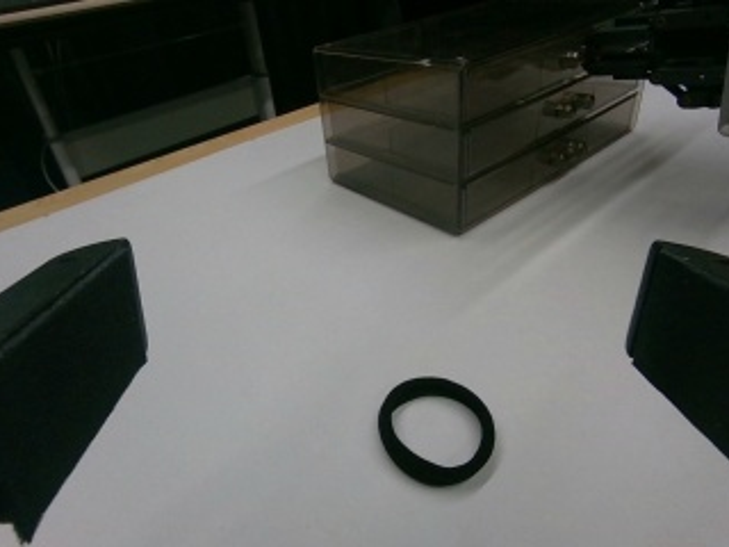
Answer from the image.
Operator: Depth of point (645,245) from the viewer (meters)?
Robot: 0.295 m
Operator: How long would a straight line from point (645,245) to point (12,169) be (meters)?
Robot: 1.771 m
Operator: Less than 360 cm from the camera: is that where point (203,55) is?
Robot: Yes
